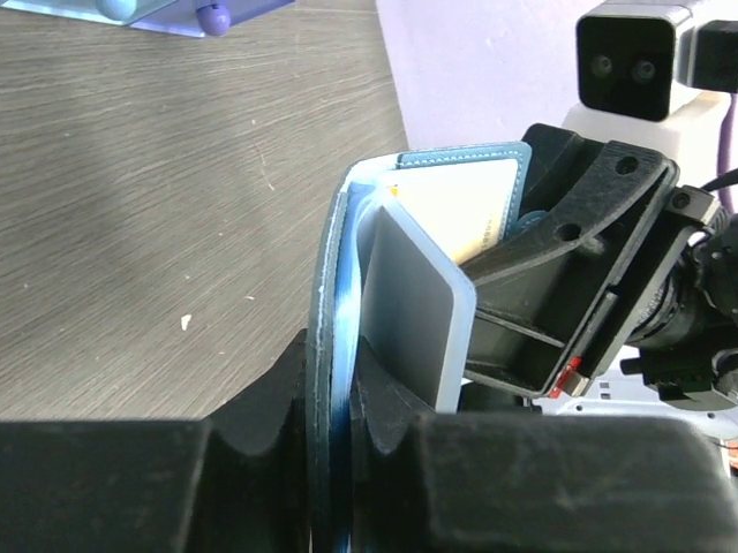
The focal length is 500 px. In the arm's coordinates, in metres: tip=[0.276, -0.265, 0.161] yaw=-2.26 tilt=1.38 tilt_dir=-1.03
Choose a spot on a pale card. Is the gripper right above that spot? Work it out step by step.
Pale card: at (409, 311)
Where the gripper would land: (37, 369)
Error right in the image: about -0.021 m, after correcting for the viewing angle (in raw pixels, the point is right of the landing spot)
Error up in the image: about 0.000 m
Image right, in the arm's axes = (cos(yaw), sin(yaw)) = (cos(-2.26), sin(-2.26)) = (-0.636, -0.772)
Image up, in the arm's axes = (-sin(yaw), cos(yaw)) = (0.772, -0.636)
Move = error right * image right + error up * image up = -0.021 * (-0.636, -0.772) + 0.000 * (0.772, -0.636) = (0.013, 0.016) m
Target = tip + move = (0.276, -0.265) + (0.013, 0.016) = (0.289, -0.249) m
Distance to move = sqrt(0.013^2 + 0.016^2) = 0.021 m
Lined up (within 0.02 m)? 0.021 >= 0.02, so no
